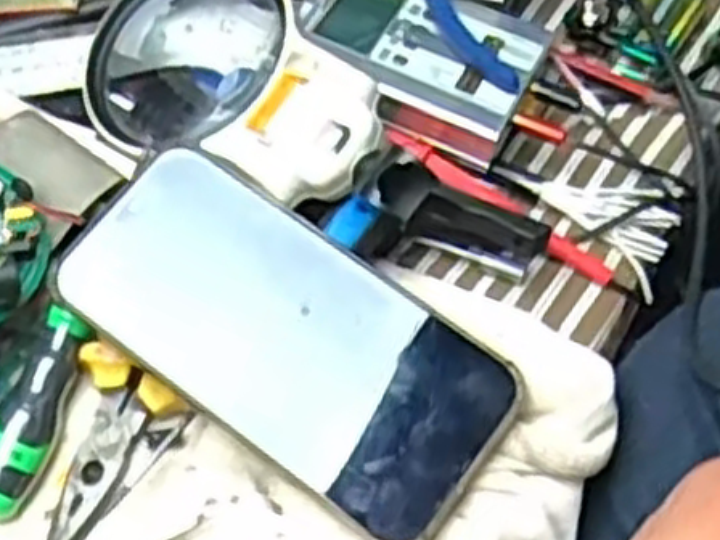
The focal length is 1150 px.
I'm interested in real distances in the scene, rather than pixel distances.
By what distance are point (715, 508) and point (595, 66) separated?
32.8 cm

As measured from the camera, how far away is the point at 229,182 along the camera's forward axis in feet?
1.41

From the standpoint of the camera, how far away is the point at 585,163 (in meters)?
0.48

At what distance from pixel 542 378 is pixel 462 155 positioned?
10.1 cm

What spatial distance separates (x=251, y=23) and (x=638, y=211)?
19.7 centimetres

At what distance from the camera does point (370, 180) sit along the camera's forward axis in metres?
0.41

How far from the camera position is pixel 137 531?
40.0cm

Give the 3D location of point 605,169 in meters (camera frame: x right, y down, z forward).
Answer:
(0.101, -0.042, 0.478)

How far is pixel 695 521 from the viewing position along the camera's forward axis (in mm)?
220

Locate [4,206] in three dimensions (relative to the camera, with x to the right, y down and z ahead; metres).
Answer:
(-0.132, -0.024, 0.420)

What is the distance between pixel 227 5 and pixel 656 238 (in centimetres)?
21.9

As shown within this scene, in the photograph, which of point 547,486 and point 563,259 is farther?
point 563,259

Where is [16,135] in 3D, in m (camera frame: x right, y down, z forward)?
(-0.134, -0.052, 0.441)

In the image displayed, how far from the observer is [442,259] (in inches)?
18.40

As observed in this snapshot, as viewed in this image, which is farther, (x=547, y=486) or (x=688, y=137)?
(x=688, y=137)

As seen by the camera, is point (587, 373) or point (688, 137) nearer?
point (587, 373)

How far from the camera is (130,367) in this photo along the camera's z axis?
0.41m

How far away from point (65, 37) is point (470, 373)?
9.71 inches

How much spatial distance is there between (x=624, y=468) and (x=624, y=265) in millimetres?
84

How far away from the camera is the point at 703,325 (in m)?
0.45

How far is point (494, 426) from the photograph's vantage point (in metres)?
0.40
